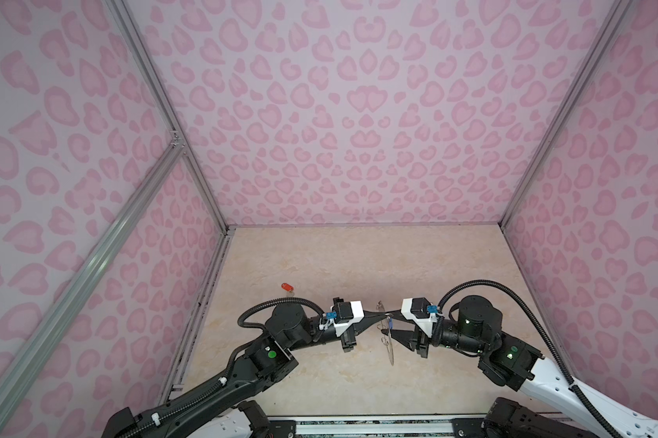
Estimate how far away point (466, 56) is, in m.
0.80
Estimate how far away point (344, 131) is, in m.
0.96
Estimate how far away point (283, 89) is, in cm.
85.9
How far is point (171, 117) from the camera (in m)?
0.88
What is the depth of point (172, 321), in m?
0.94
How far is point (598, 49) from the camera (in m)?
0.75
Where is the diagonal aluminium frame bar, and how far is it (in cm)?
(174, 149), 90.0 cm
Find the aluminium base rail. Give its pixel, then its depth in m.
(420, 437), 0.761 m
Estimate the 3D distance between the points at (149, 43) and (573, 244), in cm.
132.6
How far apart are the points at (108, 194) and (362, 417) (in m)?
0.84
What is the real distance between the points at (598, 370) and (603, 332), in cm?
11.1
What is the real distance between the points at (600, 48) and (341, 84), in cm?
67.3
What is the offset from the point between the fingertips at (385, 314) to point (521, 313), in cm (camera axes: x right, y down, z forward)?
23.1, -2.1, -8.3
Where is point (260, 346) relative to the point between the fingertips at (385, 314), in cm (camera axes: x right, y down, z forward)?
-24.4, 5.0, -4.3
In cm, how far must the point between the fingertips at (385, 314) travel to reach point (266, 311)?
25.4
